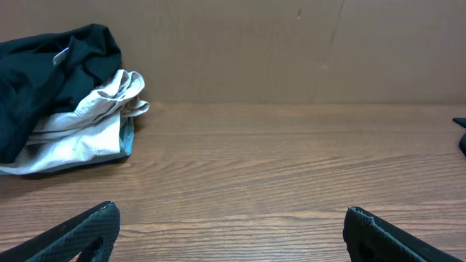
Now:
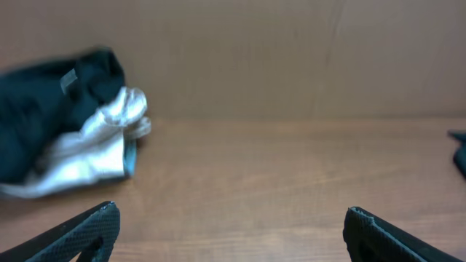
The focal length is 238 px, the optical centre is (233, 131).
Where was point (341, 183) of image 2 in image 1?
[345, 167]
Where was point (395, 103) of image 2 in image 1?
[400, 89]
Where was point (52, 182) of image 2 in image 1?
[45, 161]
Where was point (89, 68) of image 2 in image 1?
[84, 46]
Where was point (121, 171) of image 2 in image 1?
[117, 152]
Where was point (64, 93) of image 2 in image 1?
[56, 70]
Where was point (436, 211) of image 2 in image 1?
[442, 196]
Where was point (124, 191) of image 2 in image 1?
[121, 172]
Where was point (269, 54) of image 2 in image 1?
[272, 35]
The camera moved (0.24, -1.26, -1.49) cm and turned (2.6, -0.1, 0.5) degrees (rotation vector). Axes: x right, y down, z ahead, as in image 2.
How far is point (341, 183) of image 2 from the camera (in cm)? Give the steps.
Match in image 1: (345, 167)
Lens distortion: small
With the camera's turn undone = (345, 167) rotated by (-2.6, 0.1, -0.5) degrees = (347, 177)
Shift in x = 347 − 341 = 6 px, too small to triangulate
Depth by eye ≈ 43.0 cm
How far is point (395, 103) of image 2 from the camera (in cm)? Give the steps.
Match in image 1: (400, 89)
Lens distortion: small
With the camera's turn undone = (400, 89) rotated by (-2.6, 0.1, -0.5) degrees = (399, 99)
Shift in x = 399 − 395 = 4 px, too small to triangulate
Depth by eye ≈ 71.1 cm
